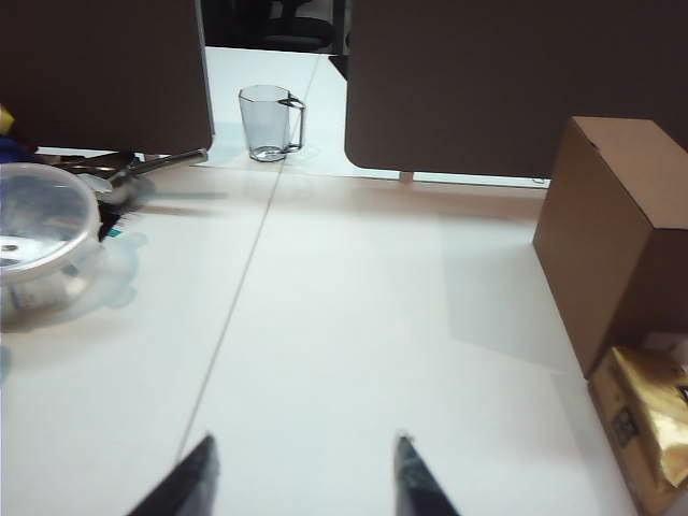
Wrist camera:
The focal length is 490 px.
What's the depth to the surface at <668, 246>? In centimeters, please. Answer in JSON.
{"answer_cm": 37.5}

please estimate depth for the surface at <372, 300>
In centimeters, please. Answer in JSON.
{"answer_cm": 54.4}

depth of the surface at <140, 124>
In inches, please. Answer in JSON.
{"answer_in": 28.1}

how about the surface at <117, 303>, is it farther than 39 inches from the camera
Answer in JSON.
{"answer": false}

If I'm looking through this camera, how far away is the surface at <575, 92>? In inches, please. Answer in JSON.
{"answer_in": 26.2}

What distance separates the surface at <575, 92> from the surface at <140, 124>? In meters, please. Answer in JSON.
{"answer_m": 0.613}

